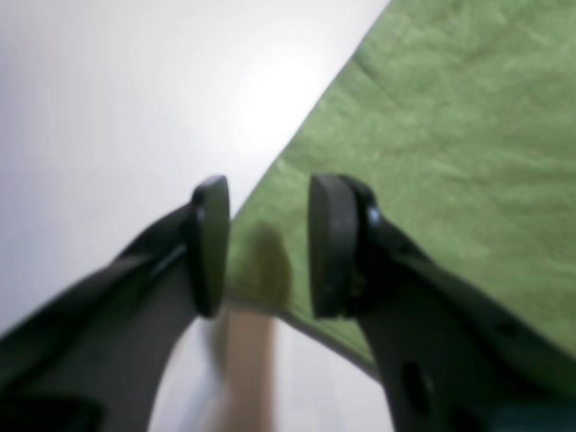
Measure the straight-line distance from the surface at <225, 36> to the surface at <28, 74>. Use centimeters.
About 8.1 cm, straight-line.
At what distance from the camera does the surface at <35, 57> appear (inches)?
Approximately 5.1 in.
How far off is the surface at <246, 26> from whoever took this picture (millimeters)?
155 mm.
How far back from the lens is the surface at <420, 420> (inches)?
Around 2.7 in.
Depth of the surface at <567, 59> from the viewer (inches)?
7.9 in, roughly.
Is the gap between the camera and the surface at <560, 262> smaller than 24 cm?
Yep
